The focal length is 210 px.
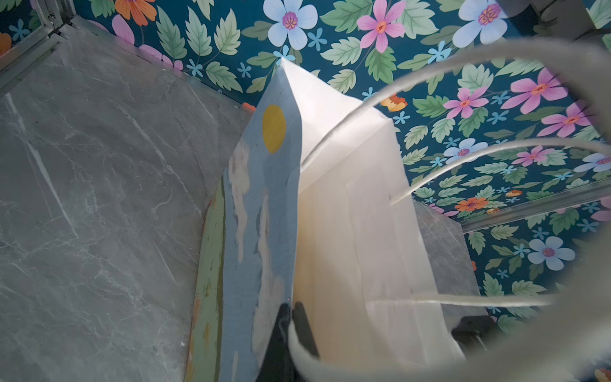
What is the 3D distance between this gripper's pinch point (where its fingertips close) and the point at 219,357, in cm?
10.0

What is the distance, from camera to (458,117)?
457 millimetres

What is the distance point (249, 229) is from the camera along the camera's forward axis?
14.5cm

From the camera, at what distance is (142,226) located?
0.294 m

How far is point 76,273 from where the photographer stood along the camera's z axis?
24.5cm

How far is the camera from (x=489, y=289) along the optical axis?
688 millimetres

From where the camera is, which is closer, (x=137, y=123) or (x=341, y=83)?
(x=137, y=123)

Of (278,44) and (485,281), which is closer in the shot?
(278,44)

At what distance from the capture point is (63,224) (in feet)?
0.840

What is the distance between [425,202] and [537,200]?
0.975ft

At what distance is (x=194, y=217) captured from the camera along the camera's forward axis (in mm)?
331

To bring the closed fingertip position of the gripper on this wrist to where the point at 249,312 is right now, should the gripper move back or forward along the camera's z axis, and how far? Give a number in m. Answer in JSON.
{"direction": "forward", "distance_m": 0.028}

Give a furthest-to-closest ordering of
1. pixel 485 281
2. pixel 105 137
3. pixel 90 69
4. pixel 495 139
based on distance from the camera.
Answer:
pixel 485 281 > pixel 495 139 > pixel 90 69 > pixel 105 137

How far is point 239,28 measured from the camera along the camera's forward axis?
1.206 feet

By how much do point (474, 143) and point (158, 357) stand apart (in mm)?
711

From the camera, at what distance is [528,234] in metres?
0.651

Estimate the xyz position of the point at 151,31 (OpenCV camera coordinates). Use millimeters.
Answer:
(-258, -276, 387)

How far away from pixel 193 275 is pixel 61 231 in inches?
6.24

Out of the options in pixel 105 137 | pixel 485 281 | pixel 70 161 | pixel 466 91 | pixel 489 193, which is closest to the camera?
pixel 70 161

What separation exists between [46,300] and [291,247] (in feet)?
1.008

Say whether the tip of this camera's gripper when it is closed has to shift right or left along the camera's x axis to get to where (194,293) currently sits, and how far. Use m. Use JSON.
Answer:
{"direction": "left", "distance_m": 0.136}

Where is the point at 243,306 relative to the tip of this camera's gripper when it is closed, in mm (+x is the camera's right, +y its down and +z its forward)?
(-30, 15, 38)

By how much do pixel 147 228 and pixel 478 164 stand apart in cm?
74.6

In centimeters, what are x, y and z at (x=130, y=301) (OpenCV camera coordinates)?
(-19.8, 12.4, 25.9)

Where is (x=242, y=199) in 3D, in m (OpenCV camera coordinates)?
(-0.041, 0.004, 0.169)

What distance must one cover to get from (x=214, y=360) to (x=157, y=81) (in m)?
0.428

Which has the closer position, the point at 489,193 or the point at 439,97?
the point at 439,97
